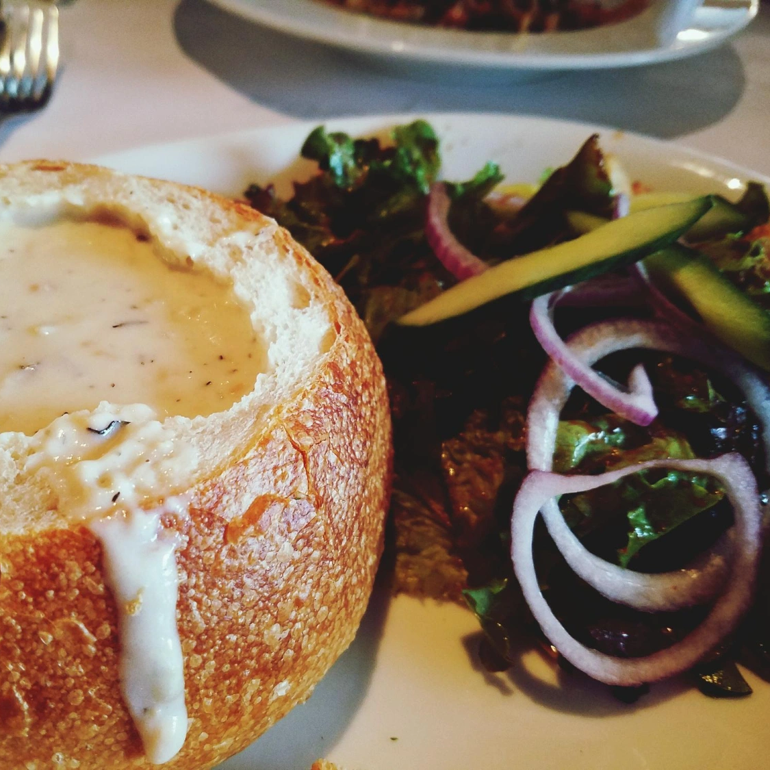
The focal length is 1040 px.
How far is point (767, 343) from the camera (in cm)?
20.2
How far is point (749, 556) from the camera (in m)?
0.20
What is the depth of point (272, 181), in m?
0.27
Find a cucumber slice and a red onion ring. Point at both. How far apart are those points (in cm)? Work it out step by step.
Cucumber slice: pixel (565, 261), depth ≈ 21.8 cm
Red onion ring: pixel (710, 562), depth ≈ 20.1 cm
Offset across the image ≈ 6.5 cm
Depth offset = 21.8 - 20.1 = 1.7 cm
Total distance = √(offset across the image² + depth offset²) = √(6.5² + 1.7²) = 6.7 cm
